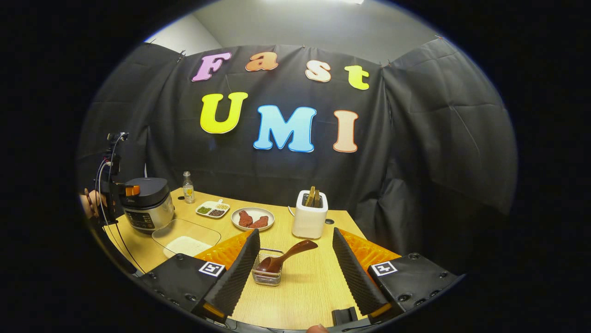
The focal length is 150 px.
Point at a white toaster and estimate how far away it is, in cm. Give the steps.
Pixel: (310, 221)
Edges: (294, 212), (325, 216)
Apparent size = √((325 - 294)² + (216 - 212)²) = 31 px
True size ≈ 11.3 cm
Depth = focal length × true size / apparent size = 150 × 11.3 / 31 = 54.7 cm
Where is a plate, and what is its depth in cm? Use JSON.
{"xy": [255, 215], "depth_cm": 67.1}
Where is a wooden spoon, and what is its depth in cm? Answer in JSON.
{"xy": [284, 258], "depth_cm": 25.5}
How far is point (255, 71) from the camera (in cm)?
74.6
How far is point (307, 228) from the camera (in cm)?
52.1
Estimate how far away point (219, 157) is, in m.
0.840
